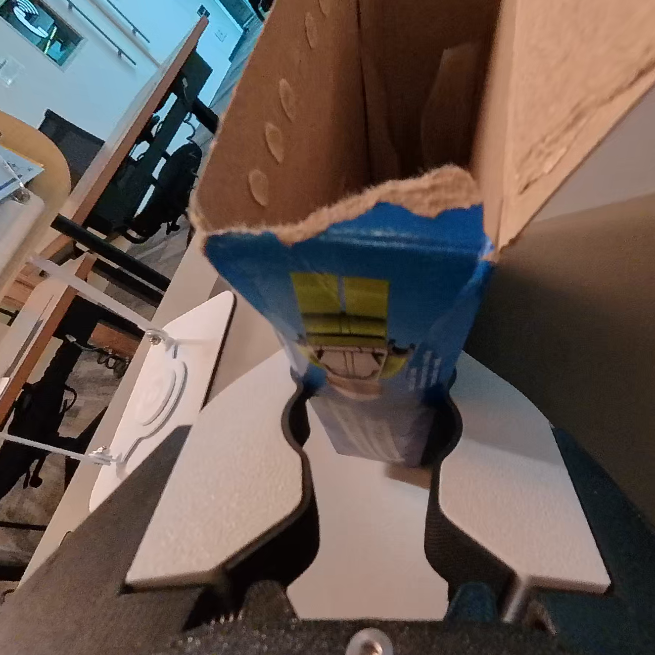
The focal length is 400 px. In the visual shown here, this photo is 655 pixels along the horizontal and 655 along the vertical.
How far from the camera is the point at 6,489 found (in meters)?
1.487

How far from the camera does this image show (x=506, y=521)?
0.205ft

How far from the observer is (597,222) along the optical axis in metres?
0.188

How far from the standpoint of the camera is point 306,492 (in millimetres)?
72

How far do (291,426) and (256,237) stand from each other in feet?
0.166

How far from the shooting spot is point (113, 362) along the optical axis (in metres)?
2.983

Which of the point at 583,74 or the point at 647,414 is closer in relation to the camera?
the point at 583,74

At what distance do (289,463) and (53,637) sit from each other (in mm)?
42

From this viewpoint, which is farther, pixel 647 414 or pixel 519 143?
pixel 647 414

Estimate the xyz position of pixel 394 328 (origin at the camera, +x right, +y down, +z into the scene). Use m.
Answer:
(0.013, 0.001, 0.072)

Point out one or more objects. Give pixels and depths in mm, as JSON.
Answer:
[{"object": "blue carton", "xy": [364, 296], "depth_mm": 66}]

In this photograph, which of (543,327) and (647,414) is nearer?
(647,414)

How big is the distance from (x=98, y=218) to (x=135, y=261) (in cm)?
31.4

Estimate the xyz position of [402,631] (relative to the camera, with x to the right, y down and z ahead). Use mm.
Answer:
(10, 39, 45)

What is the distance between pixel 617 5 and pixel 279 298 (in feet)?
0.190

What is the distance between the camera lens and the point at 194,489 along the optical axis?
0.075 metres

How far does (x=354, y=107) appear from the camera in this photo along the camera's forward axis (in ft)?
0.431

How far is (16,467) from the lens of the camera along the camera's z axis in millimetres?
1542
